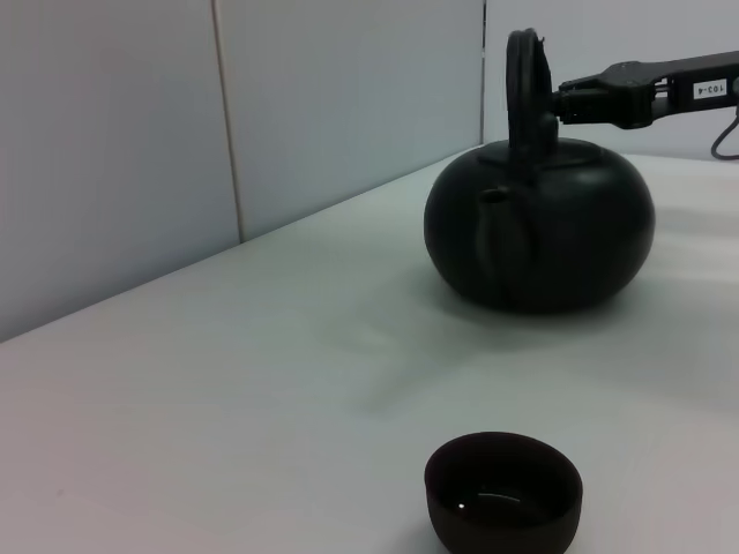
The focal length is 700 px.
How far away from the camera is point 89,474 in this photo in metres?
0.294

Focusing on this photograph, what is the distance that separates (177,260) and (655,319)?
0.322m

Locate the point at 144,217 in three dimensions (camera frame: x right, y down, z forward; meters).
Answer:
(-0.148, -0.043, 0.482)

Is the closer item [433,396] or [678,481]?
[678,481]

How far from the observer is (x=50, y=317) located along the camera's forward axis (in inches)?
17.46

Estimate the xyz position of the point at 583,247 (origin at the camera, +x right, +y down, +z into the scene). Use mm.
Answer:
(116, -17, 370)

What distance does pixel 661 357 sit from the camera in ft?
1.177

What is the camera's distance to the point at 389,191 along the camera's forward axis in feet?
2.239

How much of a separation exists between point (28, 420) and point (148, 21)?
0.260 meters

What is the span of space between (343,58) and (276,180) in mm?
128

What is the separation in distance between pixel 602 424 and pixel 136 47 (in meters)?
0.353

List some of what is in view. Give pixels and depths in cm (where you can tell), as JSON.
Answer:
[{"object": "hoop", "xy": [530, 98]}, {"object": "pale panelled wall", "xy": [232, 137], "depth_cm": 53.0}]

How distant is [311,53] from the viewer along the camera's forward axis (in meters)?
0.578

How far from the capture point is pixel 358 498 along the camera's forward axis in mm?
271

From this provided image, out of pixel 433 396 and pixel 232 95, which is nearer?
pixel 433 396

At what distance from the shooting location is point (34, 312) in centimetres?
43.4

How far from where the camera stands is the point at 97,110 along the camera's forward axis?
43.7 centimetres

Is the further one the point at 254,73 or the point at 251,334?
the point at 254,73
